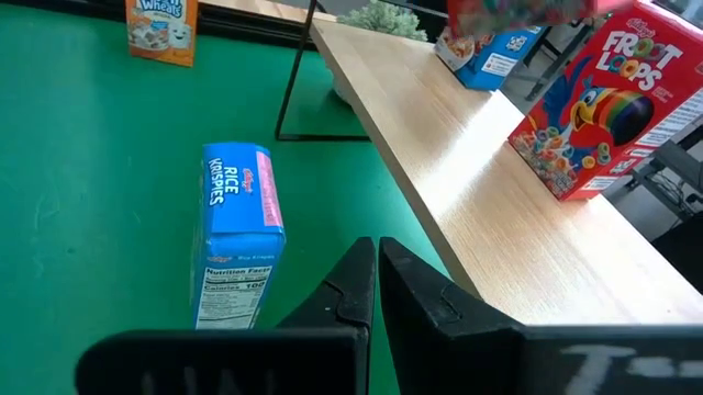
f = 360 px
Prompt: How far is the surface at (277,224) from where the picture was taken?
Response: About 18.8 cm.

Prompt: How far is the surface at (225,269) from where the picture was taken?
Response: About 18.7 cm.

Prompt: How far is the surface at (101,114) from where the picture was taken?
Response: About 35.3 cm.

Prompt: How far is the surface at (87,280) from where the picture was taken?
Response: About 24.9 cm.

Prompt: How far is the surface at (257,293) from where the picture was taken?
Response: About 21.5 cm.

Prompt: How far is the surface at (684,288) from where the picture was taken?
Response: About 24.7 cm.

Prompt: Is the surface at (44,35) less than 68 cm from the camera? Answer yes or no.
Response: Yes.

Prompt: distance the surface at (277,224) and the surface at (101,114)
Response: About 28.2 cm.

